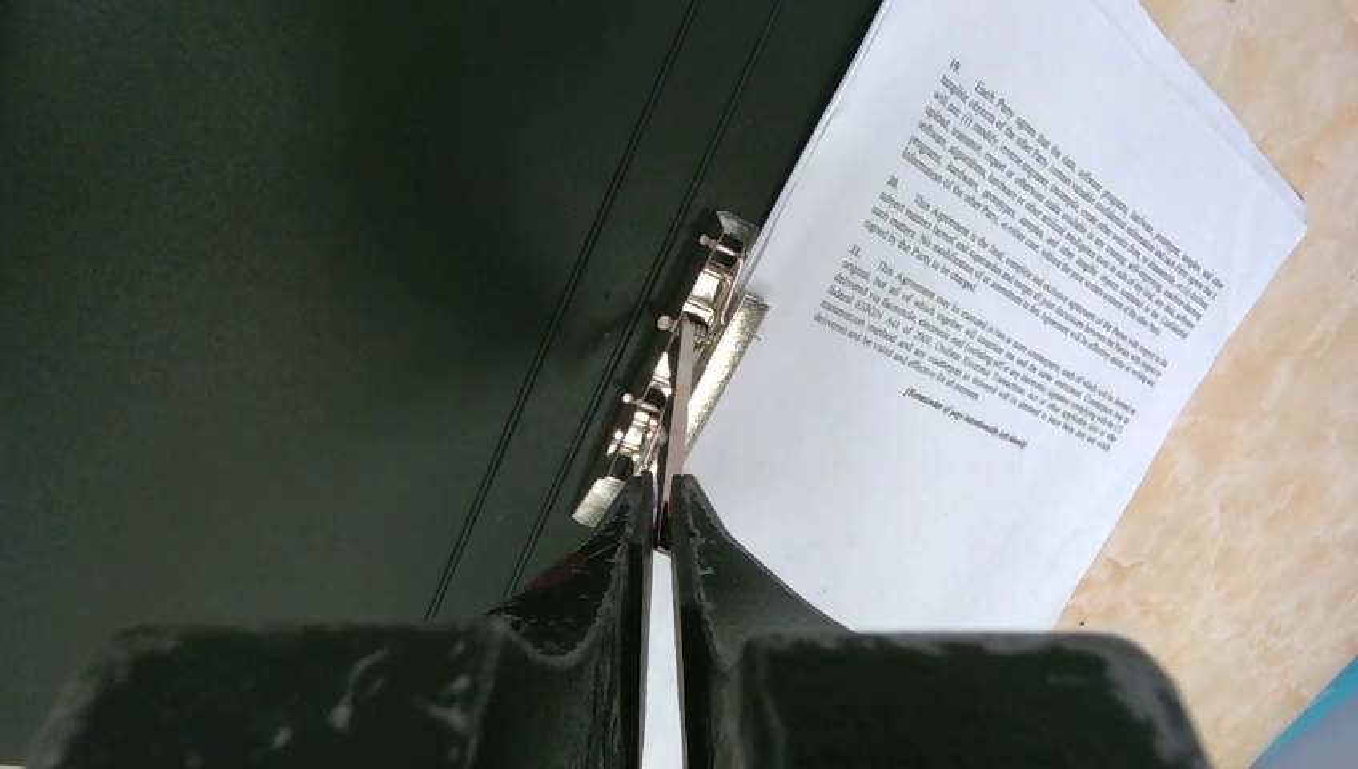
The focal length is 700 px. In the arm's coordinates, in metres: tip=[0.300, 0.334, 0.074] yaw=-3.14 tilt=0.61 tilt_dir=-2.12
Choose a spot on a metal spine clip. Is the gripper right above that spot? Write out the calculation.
Metal spine clip: pixel (715, 321)
Where the gripper would land: (599, 398)
Error right in the picture ≈ 0.033 m
Error up in the picture ≈ 0.020 m
Picture right, in the arm's axes = (cos(yaw), sin(yaw)) = (cos(-3.14), sin(-3.14)) = (-1.000, -0.002)
Picture up, in the arm's axes = (-sin(yaw), cos(yaw)) = (0.002, -1.000)
Move = error right × picture right + error up × picture up = 0.033 × (-1.000, -0.002) + 0.020 × (0.002, -1.000) = (-0.033, -0.020) m
New position = tip + move = (0.300, 0.334) + (-0.033, -0.020) = (0.267, 0.314) m
Distance to move = √((-0.033)² + (-0.020)²) = 0.039 m
Lined up (within 0.02 m)? 0.039 ≥ 0.02, so no
